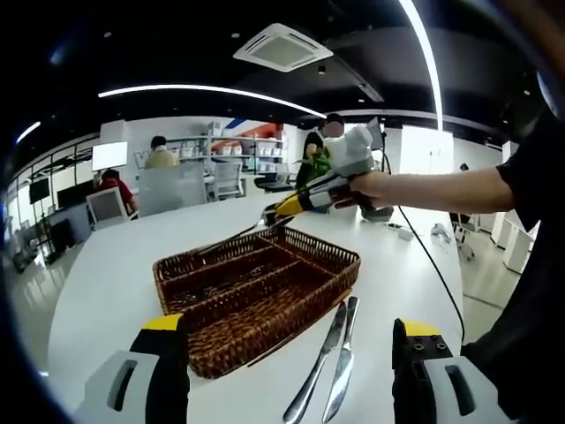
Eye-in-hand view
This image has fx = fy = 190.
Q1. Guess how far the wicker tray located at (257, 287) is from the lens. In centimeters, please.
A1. 28.3

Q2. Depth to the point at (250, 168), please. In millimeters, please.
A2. 3574

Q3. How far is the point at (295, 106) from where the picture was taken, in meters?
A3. 3.859

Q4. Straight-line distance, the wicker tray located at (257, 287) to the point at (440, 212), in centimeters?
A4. 139.2

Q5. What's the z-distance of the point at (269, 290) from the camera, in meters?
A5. 0.302

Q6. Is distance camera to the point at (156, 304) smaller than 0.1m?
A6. No

